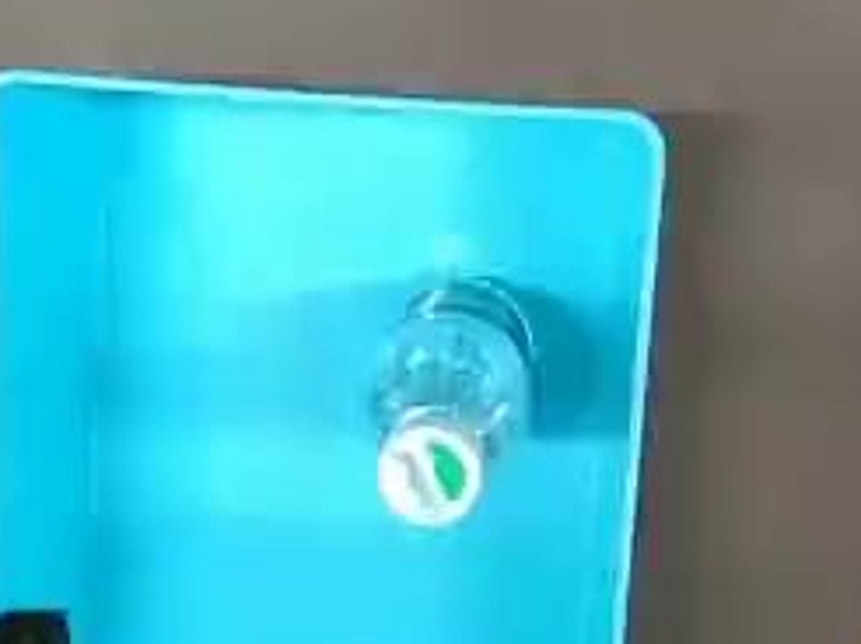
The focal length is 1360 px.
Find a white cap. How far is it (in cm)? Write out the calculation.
Location: (432, 460)
Endpoints: (430, 414), (430, 526)
Apparent size = 526 - 414 = 112 px
True size ≈ 3.4 cm
Depth = focal length * true size / apparent size = 1360 * 3.4 / 112 = 41.3 cm
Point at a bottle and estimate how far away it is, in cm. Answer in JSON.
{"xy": [456, 355], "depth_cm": 53.1}
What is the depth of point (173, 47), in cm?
56.9
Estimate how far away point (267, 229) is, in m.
0.58
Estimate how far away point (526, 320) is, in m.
0.58
